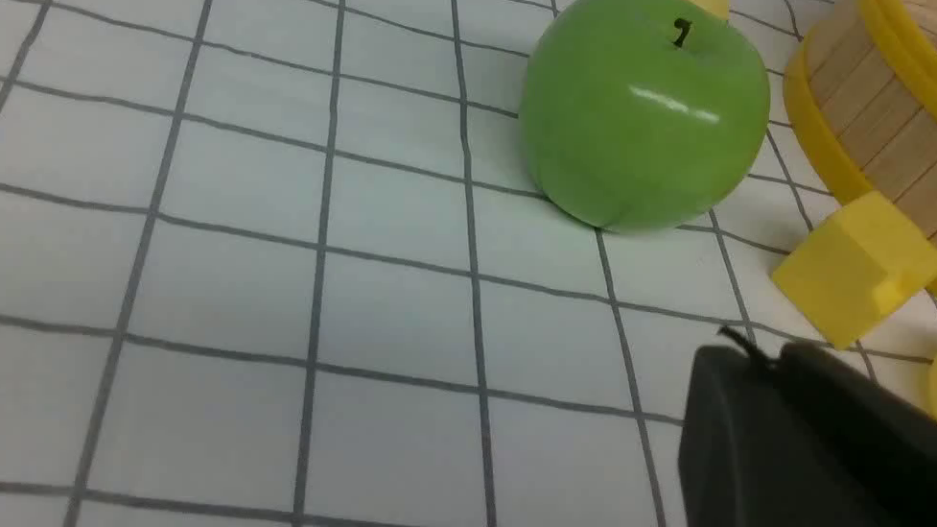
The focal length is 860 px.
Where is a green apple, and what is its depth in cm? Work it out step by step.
Pixel: (644, 115)
Edges: (530, 58), (749, 168)
Apparent size = sqrt((749 - 530)^2 + (168 - 58)^2) = 245 px
Physical size: about 7.5 cm
Distance = focal length * physical size / apparent size = 860 * 7.5 / 245 = 26.3 cm
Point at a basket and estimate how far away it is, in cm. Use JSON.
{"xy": [912, 64], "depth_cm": 32.6}
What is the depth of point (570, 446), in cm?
23.1
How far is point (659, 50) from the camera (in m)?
0.253
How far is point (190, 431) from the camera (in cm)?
19.9
